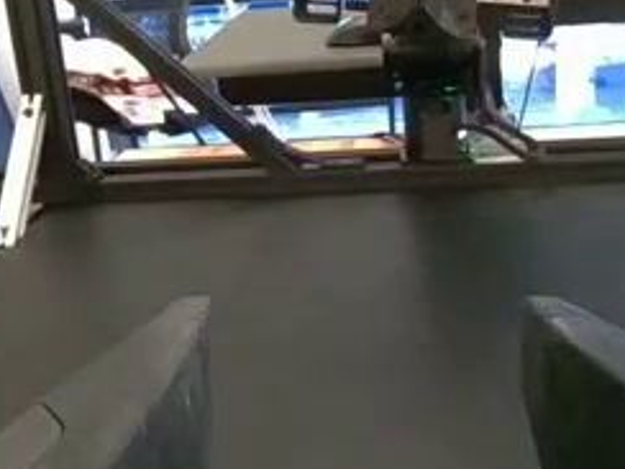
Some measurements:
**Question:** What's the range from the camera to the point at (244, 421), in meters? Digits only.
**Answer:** 0.443

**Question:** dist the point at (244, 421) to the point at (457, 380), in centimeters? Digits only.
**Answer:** 11.9

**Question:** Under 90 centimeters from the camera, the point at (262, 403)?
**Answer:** yes

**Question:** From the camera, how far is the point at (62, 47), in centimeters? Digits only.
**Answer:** 78.2

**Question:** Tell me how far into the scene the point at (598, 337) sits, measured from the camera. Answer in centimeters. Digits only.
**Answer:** 9.3

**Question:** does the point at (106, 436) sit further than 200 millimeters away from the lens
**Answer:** no

